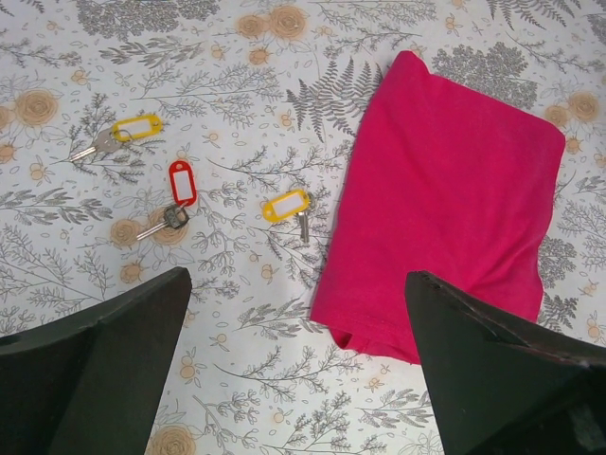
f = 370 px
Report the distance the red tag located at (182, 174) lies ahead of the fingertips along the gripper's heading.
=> 199mm or so.
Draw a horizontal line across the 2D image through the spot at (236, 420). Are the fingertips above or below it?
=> The fingertips appear above the spot at (236, 420) in the 2D image.
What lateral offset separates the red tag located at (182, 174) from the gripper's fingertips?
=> Maybe 119mm left.
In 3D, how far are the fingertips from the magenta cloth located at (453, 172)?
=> Distance is 292mm.
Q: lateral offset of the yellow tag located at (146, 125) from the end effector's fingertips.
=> It comes to 158mm left.
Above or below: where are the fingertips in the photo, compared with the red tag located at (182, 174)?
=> In the photo, the fingertips are below the red tag located at (182, 174).
